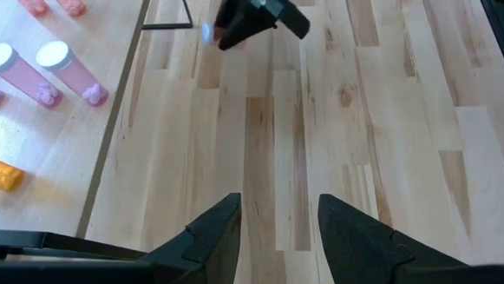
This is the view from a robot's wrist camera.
Is the gripper more to the left than the orange bottle seen at (0, 179) is? -> no
Is the gripper more to the left than the pink bottle seen at (2, 61) is? -> no
Using the camera on my hand, how far up or down is the pink bottle seen at (2, 61) from where I point (centimeters)? -> 5.2 centimeters up
8 centimeters forward along the gripper axis — would that still leave it short of the orange bottle seen at (0, 179)? -> yes
